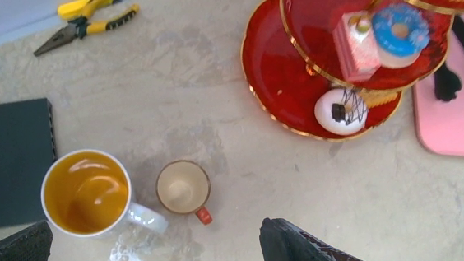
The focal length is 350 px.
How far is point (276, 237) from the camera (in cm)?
14.1
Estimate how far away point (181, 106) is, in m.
0.50
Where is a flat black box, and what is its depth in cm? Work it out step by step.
Pixel: (9, 161)
Edge pixels: (10, 103), (17, 225)
Size in the image = sqrt((17 - 10)**2 + (225 - 103)**2) = 122 px
Real size ~ 15.8 cm
Distance from the camera = focal length * real size / size in the image = 350 * 15.8 / 122 = 45.3 cm
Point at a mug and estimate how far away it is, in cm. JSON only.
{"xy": [85, 193], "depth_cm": 40.8}
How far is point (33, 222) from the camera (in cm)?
42.9
